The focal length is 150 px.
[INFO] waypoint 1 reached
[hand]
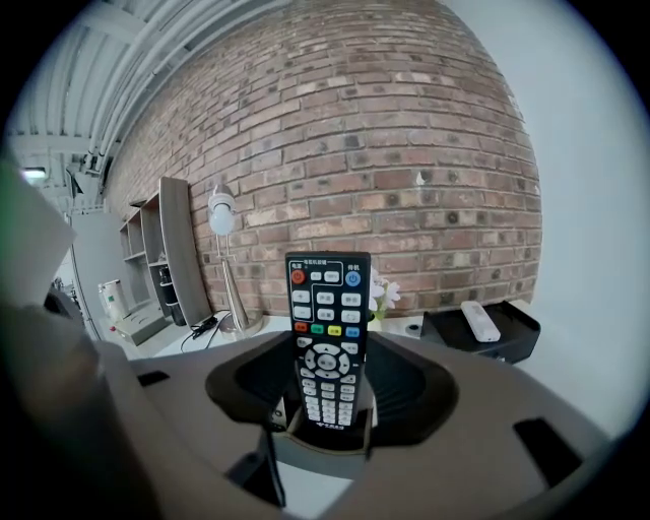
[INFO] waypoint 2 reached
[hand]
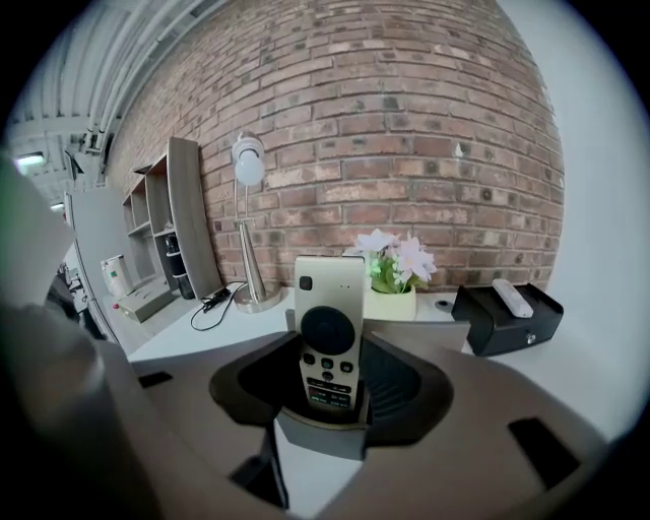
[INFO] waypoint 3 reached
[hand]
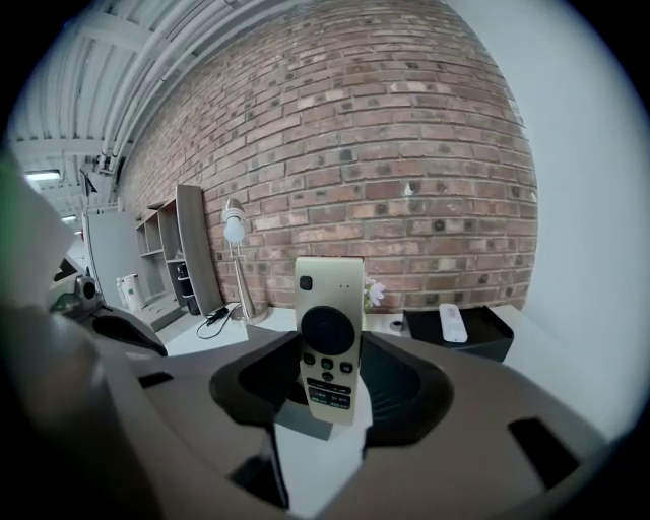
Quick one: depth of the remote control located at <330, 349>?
Roughly 9.3 cm
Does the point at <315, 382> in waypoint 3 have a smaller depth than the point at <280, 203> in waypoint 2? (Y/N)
Y
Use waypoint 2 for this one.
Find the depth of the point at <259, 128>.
Roughly 36.7 cm
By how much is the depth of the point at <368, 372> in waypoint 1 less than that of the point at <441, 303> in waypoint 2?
27.0 cm
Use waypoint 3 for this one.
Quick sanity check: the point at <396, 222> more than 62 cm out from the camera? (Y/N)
N
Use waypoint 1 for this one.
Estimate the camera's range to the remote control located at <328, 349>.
Roughly 9.4 cm
